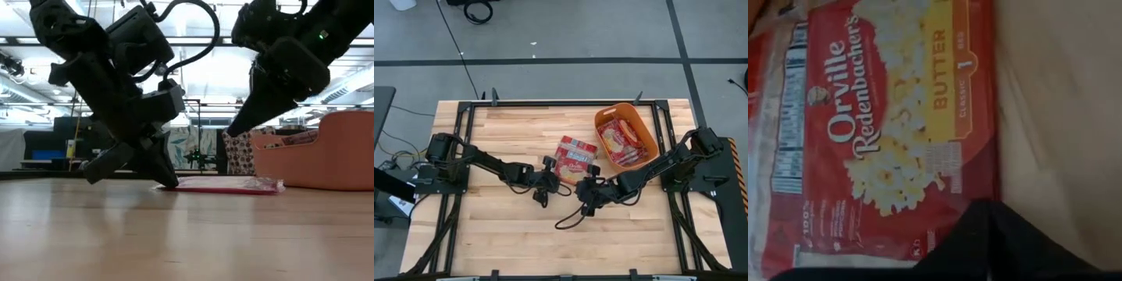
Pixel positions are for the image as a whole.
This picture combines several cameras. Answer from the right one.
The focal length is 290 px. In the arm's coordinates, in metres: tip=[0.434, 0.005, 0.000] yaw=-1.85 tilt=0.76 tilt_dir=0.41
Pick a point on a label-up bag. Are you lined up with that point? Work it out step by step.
Label-up bag: pixel (976, 182)
Going straight down, the gripper lands at: (997, 215)
Error right in the picture ≈ -0.006 m
Error up in the picture ≈ 0.012 m
Picture right, in the arm's axes = (cos(yaw), sin(yaw)) = (cos(-1.85), sin(-1.85)) = (-0.276, -0.961)
Picture up, in the arm's axes = (-sin(yaw), cos(yaw)) = (0.961, -0.276)
Move = error right · picture right + error up · picture up = -0.006 · (-0.276, -0.961) + 0.012 · (0.961, -0.276) = (0.013, 0.002) m
Target = tip + move = (0.434, 0.005) + (0.013, 0.002) = (0.447, 0.007) m
Distance to move = √(0.013² + 0.002²) = 0.013 m
Lined up (within 0.02 m)? 0.013 < 0.02, so yes
